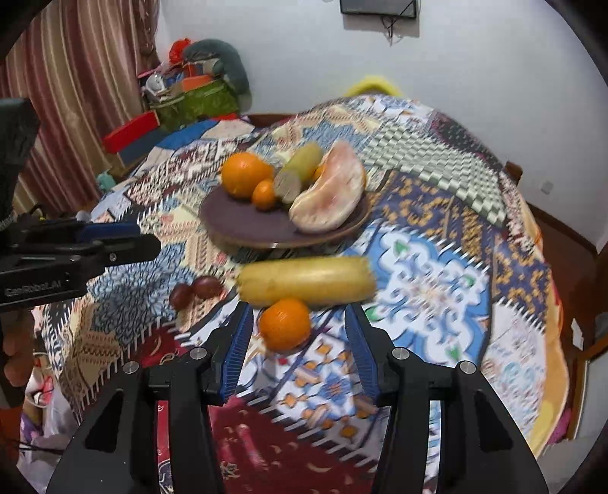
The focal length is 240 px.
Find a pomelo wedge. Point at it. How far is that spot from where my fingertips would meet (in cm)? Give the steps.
Where the fingertips would meet: at (299, 317), depth ≈ 12.9 cm
Pomelo wedge: at (322, 208), depth ≈ 21.0 cm
Ahead = object depth - fingertip depth = 21.0 - 12.9 = 8.1 cm
Right of the fingertips ≈ 2.1 cm
Down from the fingertips ≈ -7.6 cm
Distance = sqrt(ahead^2 + right^2 + down^2) = sqrt(8.1^2 + 2.1^2 + (-7.6)^2) = 11.3 cm
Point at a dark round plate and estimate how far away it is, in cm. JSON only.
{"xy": [235, 222], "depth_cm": 24.9}
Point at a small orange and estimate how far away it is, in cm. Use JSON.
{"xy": [265, 198], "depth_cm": 24.7}
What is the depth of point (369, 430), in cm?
10.9
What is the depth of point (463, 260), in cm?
18.9
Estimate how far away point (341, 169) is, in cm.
21.4
